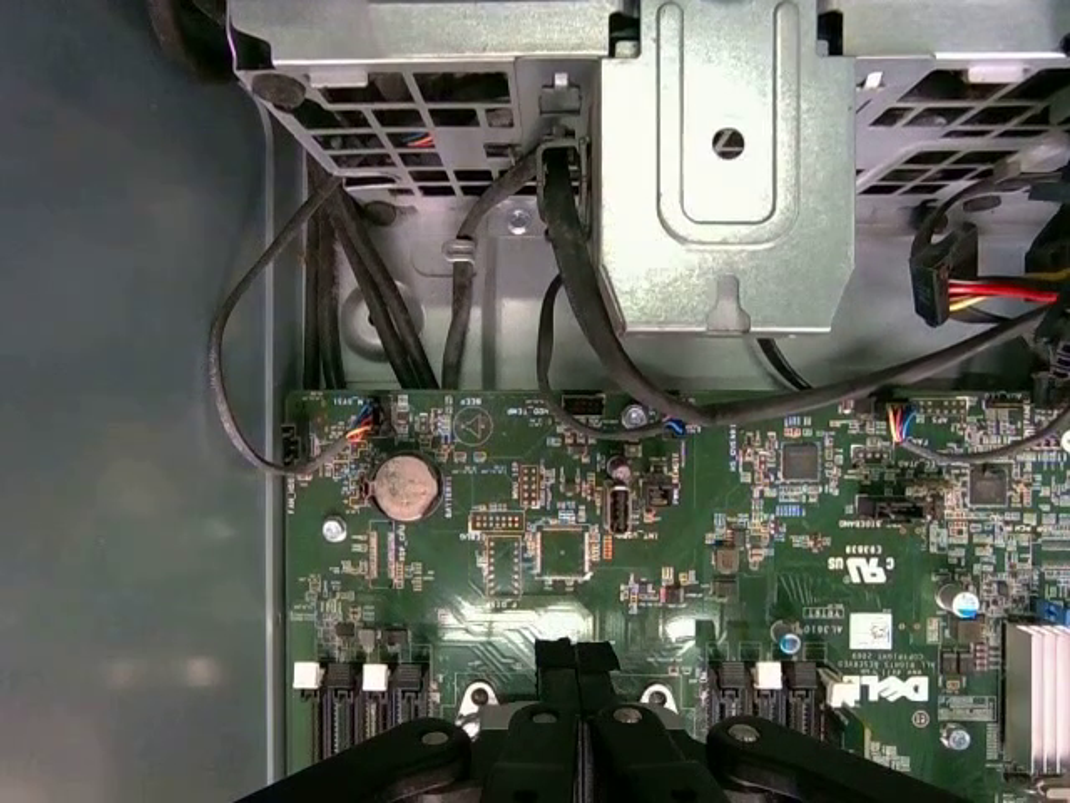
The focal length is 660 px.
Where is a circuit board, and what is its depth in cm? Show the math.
Pixel: (796, 544)
Edge pixels: (287, 572), (1035, 605)
Span in the image = √((1035 - 287)² + (605 - 572)²) = 749 px
Physical span ≈ 23.5 cm
Depth = focal length × physical span / span in the image = 660 × 23.5 / 749 = 20.7 cm
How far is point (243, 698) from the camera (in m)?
0.188
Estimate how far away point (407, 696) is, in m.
0.202
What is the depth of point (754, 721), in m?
0.109
